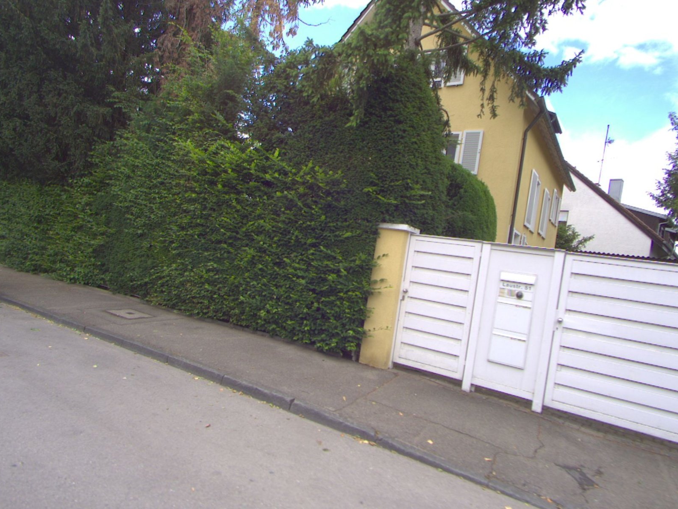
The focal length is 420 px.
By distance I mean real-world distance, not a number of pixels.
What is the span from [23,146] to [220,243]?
253 inches

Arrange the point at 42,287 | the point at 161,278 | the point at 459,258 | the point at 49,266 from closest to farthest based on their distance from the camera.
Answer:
the point at 459,258
the point at 161,278
the point at 42,287
the point at 49,266

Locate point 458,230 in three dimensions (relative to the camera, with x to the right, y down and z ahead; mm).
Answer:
(2301, -433, 8060)

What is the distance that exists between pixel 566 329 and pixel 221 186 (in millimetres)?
5607

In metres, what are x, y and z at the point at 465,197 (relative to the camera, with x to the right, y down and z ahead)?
(2.45, -1.05, 8.14)

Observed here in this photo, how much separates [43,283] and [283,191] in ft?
22.8

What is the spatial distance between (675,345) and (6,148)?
14.0 m

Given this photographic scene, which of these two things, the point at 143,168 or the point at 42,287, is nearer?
the point at 143,168

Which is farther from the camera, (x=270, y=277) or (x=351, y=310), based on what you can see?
(x=270, y=277)

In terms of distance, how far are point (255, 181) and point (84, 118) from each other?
5.29 metres

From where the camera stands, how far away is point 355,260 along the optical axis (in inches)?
242

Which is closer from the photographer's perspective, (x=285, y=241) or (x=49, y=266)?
(x=285, y=241)

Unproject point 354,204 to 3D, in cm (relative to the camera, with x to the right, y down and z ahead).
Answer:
(23, -71, 614)

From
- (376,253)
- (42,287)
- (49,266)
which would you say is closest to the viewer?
(376,253)

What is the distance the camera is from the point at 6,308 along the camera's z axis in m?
7.33

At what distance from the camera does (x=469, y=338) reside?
5.53 metres

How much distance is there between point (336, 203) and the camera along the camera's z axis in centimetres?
625

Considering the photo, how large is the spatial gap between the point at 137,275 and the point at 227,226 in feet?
8.98

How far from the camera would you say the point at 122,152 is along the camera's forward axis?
9776 mm

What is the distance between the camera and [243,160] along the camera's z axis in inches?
282

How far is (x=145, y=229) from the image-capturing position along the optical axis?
8.61 metres

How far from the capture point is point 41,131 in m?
9.79

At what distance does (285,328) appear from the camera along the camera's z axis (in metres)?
6.87
